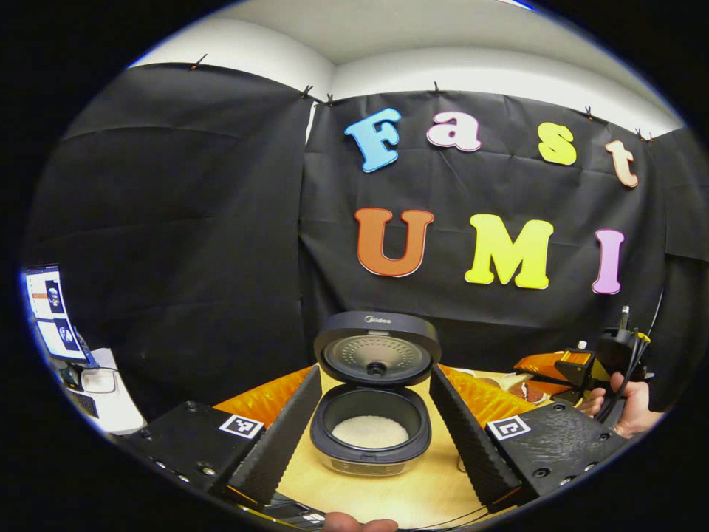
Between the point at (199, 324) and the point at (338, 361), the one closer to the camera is the point at (338, 361).
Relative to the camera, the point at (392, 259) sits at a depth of 892 millimetres.
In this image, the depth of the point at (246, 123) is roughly 666 millimetres.
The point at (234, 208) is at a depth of 740 millimetres.
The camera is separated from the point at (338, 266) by 960 millimetres.
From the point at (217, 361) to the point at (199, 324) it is 189 millimetres.
